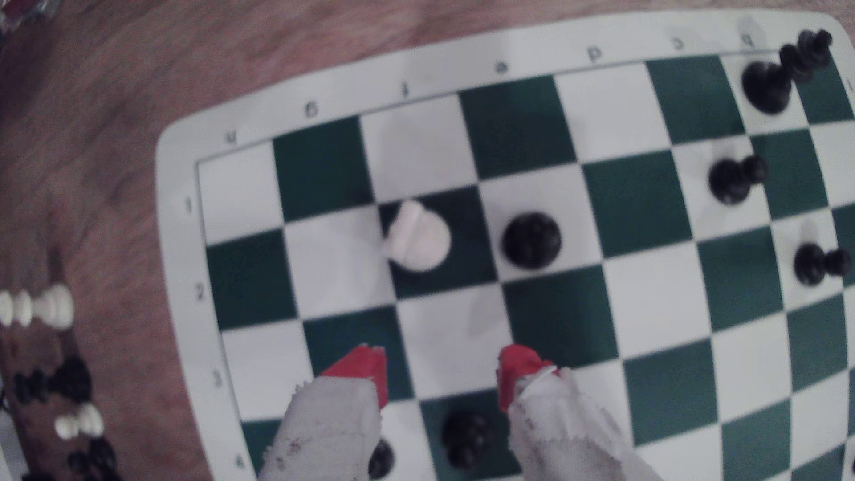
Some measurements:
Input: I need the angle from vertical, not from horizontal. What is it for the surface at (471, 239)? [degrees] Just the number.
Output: 89
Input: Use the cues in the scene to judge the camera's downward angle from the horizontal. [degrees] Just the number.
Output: 81
